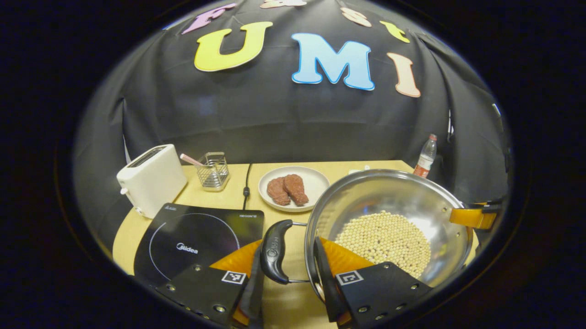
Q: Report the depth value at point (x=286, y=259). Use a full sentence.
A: Relative to the camera, point (x=286, y=259) sits at a depth of 24 centimeters.
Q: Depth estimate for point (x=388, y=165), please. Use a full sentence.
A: The range from the camera to point (x=388, y=165) is 58 centimeters.
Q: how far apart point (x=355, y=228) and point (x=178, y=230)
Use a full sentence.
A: Going straight from point (x=355, y=228) to point (x=178, y=230) covers 35 centimeters.
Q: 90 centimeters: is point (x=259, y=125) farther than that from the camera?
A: No
